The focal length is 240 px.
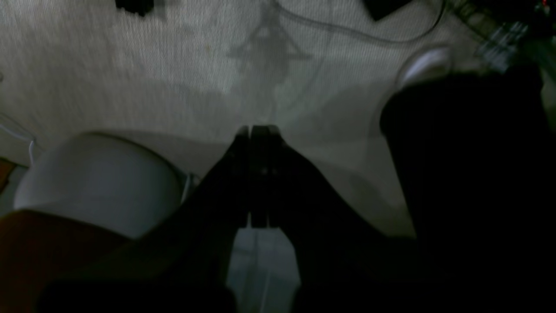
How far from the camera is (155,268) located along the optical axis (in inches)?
1.86
